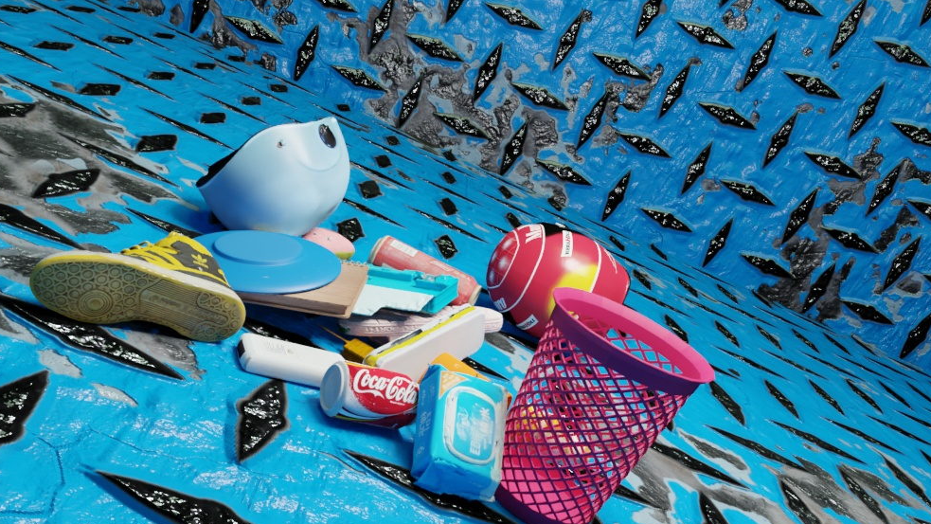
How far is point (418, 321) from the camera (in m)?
1.17
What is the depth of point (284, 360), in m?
1.00
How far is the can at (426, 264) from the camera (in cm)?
130.5
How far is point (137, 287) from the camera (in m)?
0.93
